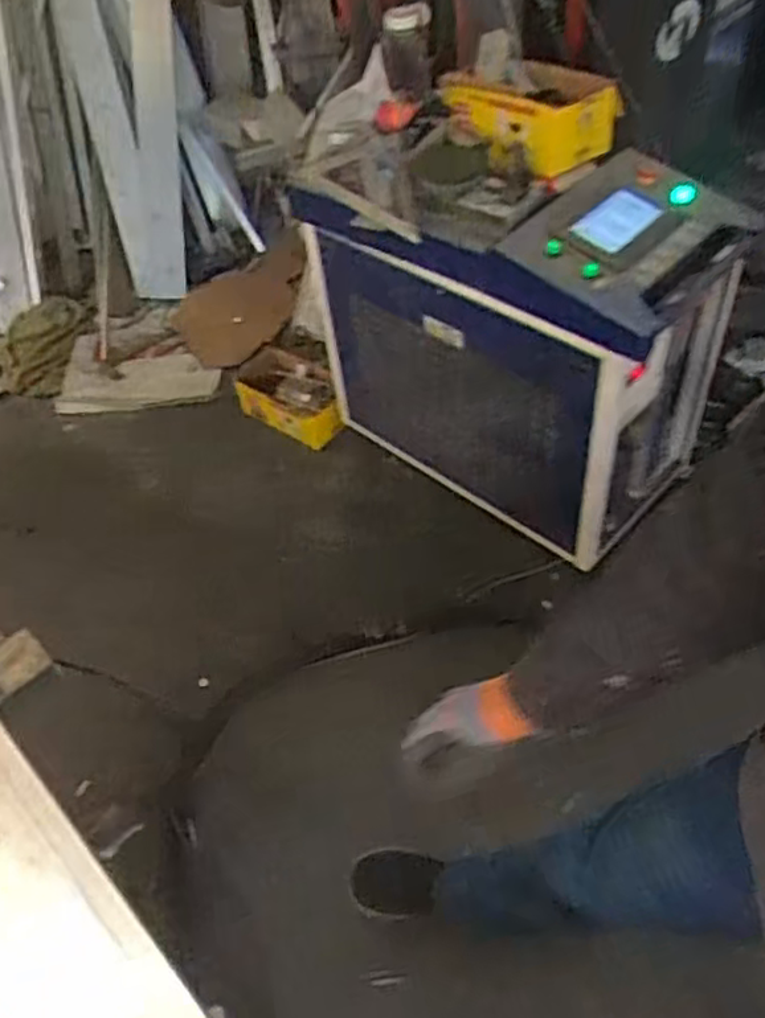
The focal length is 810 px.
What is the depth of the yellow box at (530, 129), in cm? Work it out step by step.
Opposite edges: (440, 98), (620, 103)
Real size: about 32.3 cm
Size in the image = sqrt((620 - 440)^2 + (103 - 98)^2) = 180 px
Distance from the camera = focal length * real size / size in the image = 810 * 32.3 / 180 = 145.3 cm
